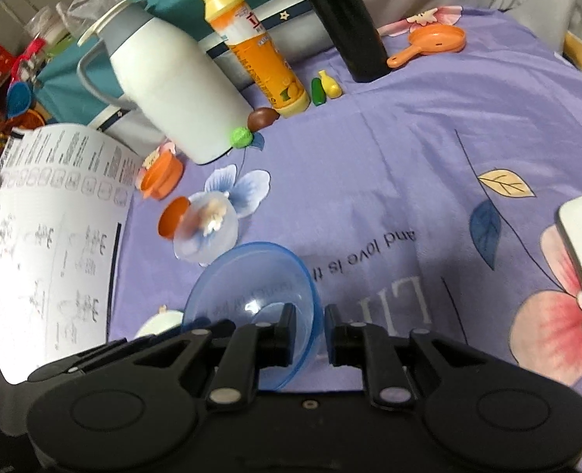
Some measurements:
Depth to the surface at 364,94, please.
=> The surface at 364,94 sits about 34.2 centimetres away.
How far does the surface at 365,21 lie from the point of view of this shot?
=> 28.9 centimetres, roughly.
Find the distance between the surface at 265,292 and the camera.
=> Around 18.0 centimetres.
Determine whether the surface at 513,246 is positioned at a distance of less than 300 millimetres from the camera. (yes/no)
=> yes
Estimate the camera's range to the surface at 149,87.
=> I'd estimate 33.9 centimetres.
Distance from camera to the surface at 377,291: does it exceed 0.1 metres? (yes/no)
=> yes
